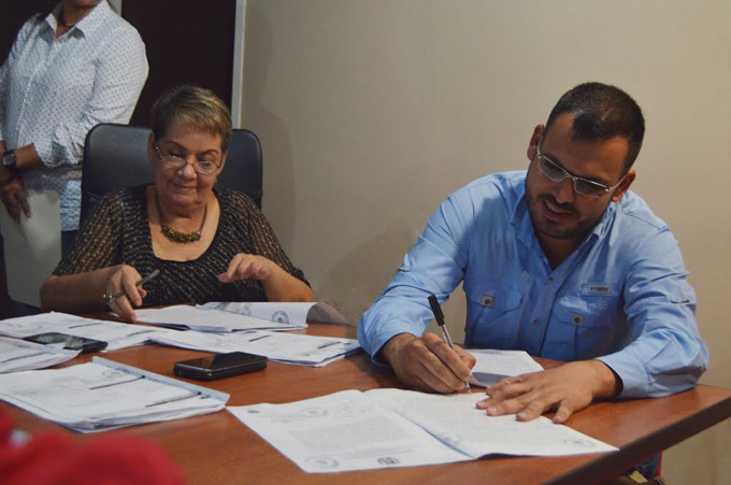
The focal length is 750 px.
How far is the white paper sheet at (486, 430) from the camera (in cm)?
106.0
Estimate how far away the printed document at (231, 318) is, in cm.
170.4
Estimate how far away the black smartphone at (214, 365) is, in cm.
126.1
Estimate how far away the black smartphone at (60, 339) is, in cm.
136.4
